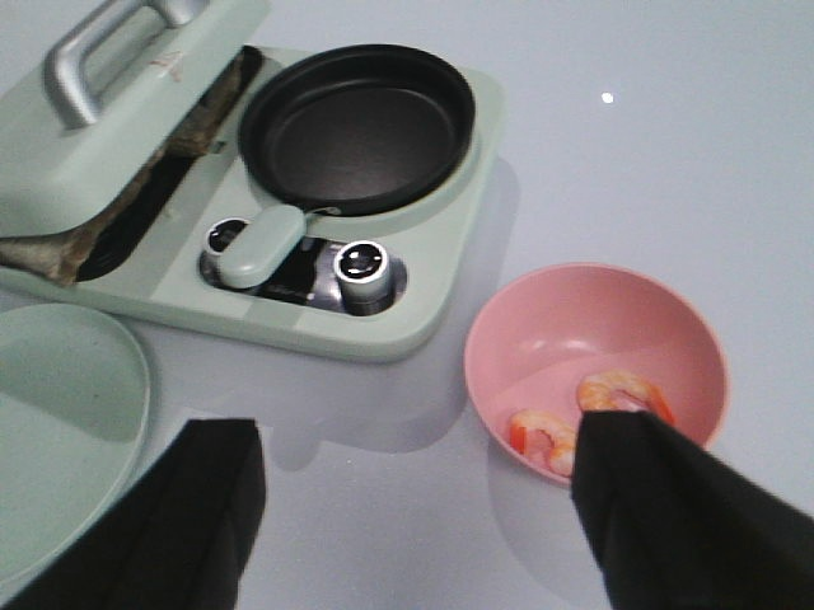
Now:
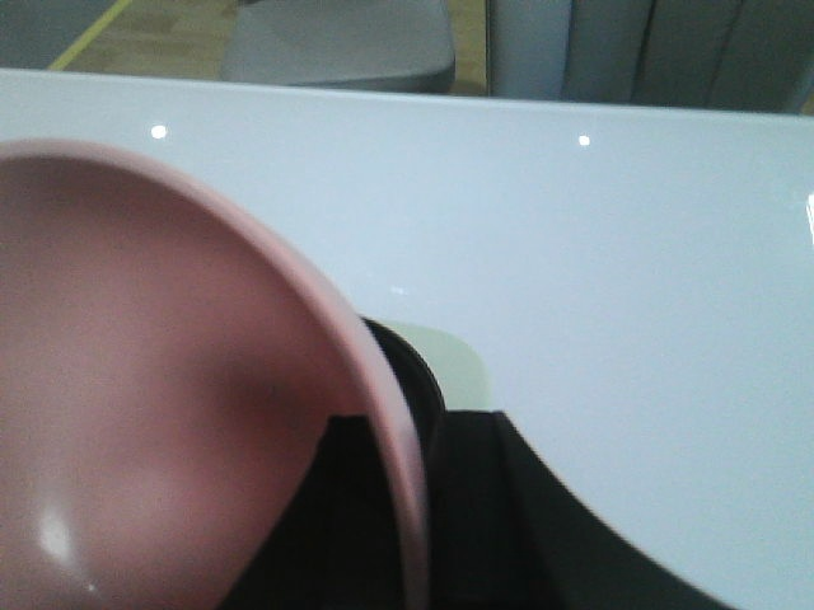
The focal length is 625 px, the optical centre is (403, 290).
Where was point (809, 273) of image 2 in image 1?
[764, 52]
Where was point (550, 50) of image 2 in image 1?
out of view
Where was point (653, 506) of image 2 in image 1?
[623, 191]
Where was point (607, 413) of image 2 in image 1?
[594, 140]
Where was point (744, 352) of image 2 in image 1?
[705, 101]
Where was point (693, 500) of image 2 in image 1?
[655, 187]
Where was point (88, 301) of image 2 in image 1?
out of view
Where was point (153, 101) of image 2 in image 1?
out of view
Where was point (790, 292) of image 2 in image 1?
[747, 64]
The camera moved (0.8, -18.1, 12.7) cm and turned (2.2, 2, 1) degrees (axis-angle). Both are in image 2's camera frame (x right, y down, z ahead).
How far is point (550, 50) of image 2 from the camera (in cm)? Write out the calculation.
Match in image 1: out of view, so can't triangulate
Depth ≈ 96.9 cm
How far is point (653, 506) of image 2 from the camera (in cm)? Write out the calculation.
Match in image 1: (623, 191)
Lens distortion: small
Without the rotation = (623, 191) rotated by (-2.2, -2, -1) degrees = (596, 213)
Disparity in y = 213 − 506 = -293 px
Pixels from centre = 213 − 290 = -77 px
Depth = (focal length × move down − pixels from centre × move ahead) / disparity = (625 × (-18.1) − (-77) × 12.7) / (-293) = (-11312.5 − (-977.9)) / (-293) = -10334.6 / (-293) = 35.3 cm
